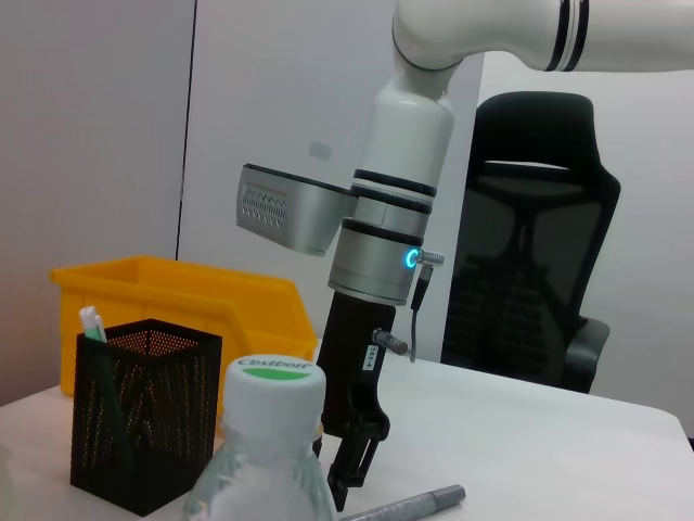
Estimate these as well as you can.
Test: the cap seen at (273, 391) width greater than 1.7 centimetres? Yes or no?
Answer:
yes
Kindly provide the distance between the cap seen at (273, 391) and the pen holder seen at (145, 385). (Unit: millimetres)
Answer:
I'd say 261 millimetres.
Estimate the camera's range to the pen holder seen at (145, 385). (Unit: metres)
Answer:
Maybe 0.427 metres.
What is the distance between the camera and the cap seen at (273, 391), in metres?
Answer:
Looks like 0.192 metres.
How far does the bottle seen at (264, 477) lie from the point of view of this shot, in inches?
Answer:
About 7.6 inches.
